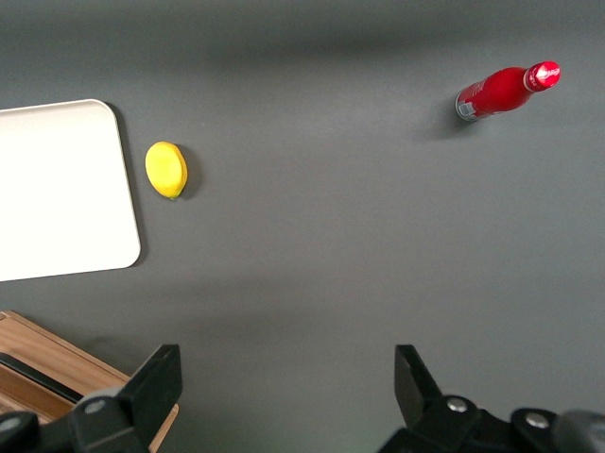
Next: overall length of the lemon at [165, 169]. about 86 millimetres
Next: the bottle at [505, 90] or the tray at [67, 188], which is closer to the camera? the bottle
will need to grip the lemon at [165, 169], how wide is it about 60 millimetres
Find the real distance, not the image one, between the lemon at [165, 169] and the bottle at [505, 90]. about 463 millimetres
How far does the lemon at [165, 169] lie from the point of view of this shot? about 541 millimetres
